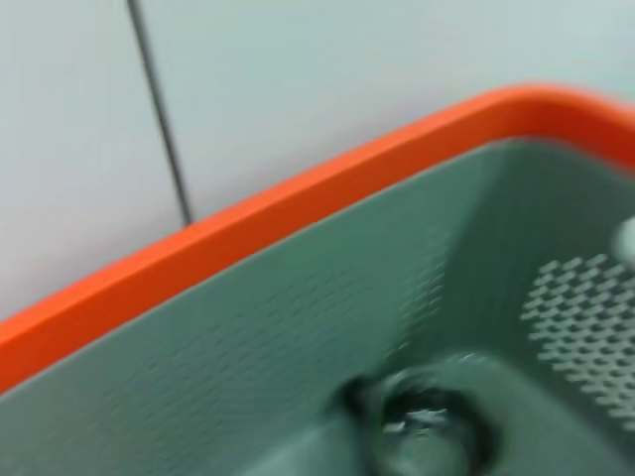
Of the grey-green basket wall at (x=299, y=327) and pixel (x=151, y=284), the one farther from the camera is the grey-green basket wall at (x=299, y=327).
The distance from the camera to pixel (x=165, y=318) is 9.6 inches.
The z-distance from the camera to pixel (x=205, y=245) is 9.3 inches.
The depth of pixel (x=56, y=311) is 8.3 inches.
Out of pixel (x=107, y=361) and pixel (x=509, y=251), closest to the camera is pixel (x=107, y=361).
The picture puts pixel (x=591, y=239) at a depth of 11.7 inches.
